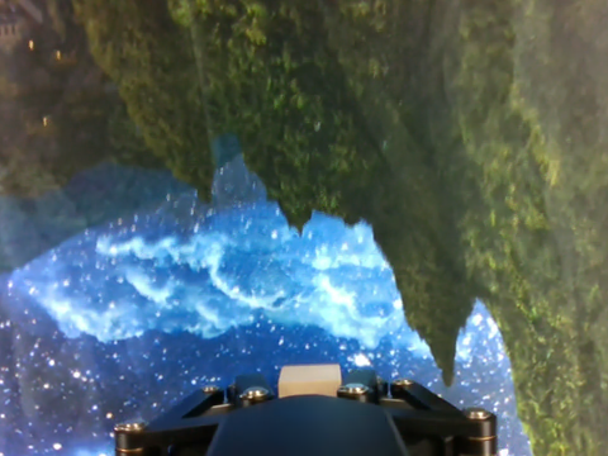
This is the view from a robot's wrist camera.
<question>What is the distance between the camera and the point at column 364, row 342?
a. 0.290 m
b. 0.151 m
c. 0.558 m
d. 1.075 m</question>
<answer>a</answer>
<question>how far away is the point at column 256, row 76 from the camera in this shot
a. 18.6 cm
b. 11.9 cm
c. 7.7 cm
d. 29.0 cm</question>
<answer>d</answer>
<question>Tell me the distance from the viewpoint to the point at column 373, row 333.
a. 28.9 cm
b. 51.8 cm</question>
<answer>a</answer>
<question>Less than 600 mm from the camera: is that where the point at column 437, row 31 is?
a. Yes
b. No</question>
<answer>a</answer>
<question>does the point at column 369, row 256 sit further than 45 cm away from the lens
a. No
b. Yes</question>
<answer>a</answer>
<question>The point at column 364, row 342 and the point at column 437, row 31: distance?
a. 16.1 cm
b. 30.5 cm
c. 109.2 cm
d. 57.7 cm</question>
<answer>a</answer>
